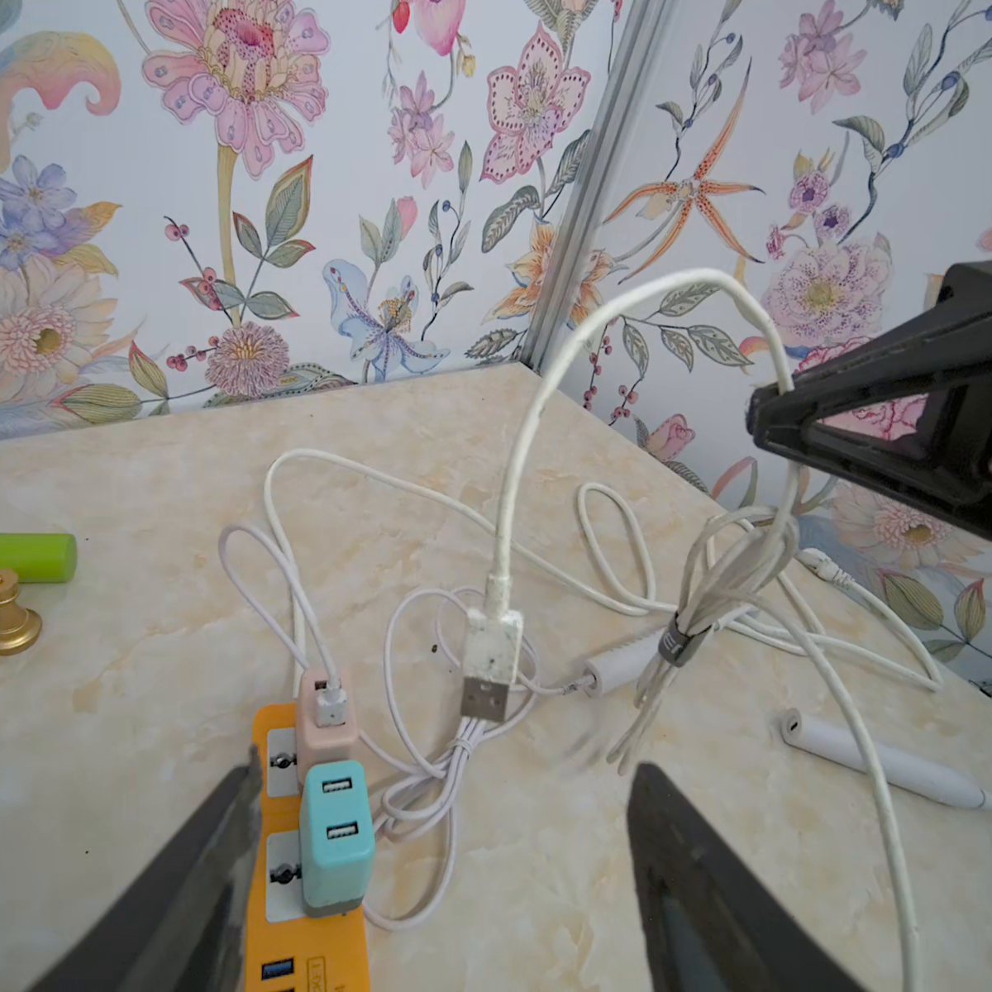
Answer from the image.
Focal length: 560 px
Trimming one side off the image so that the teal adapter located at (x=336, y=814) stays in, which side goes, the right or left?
right
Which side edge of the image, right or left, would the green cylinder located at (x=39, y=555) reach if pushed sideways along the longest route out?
right
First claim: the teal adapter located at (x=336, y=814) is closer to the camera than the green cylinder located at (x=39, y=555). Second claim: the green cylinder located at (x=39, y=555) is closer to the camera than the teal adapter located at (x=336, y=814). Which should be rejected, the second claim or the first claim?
the second claim
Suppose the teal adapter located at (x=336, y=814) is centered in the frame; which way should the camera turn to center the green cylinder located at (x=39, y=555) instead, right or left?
left
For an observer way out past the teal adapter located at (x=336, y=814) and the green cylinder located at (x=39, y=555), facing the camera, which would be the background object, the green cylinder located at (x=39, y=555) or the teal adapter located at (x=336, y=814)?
the teal adapter
